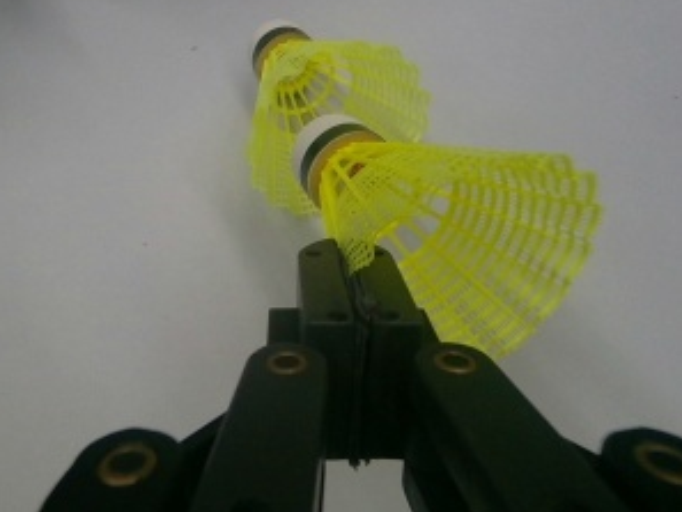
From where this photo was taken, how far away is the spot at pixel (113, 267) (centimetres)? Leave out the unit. 17.5
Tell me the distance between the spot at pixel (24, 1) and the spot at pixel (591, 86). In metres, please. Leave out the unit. 0.267
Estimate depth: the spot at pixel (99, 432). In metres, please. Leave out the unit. 0.153
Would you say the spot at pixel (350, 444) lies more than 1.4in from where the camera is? Yes
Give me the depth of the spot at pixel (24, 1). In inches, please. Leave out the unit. 8.9
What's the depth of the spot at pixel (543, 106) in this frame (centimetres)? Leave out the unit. 21.8
